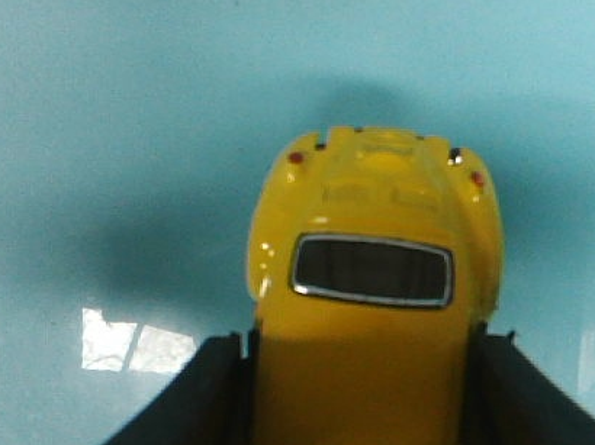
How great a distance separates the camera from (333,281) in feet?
0.368

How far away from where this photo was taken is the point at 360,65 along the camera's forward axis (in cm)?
17.7

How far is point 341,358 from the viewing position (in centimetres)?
11.0

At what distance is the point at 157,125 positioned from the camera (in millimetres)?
177

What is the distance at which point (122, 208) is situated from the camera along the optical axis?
0.586 feet

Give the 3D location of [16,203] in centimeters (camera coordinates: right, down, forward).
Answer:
(-6.7, -0.5, 17.7)

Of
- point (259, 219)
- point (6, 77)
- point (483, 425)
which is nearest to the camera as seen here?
point (483, 425)

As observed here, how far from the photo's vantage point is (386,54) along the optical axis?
177 millimetres

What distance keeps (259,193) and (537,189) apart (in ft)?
0.237

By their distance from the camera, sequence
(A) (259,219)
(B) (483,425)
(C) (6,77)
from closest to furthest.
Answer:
(B) (483,425) < (A) (259,219) < (C) (6,77)

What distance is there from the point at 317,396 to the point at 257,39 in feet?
0.321

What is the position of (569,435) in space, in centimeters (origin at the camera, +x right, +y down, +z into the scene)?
(3.2, 2.5, 8.2)

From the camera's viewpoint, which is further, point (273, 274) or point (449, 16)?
point (449, 16)

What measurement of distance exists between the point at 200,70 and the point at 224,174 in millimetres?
26

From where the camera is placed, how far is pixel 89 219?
0.179m

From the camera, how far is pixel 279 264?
0.117 metres

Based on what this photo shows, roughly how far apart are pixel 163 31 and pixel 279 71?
1.14 inches

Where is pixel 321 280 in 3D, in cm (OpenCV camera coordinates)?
(0.4, 0.9, 11.3)

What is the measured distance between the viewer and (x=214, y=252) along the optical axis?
0.180 m

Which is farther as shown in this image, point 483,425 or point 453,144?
point 453,144

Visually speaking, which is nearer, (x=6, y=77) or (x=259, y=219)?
(x=259, y=219)

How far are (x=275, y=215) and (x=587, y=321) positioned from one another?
0.344 ft
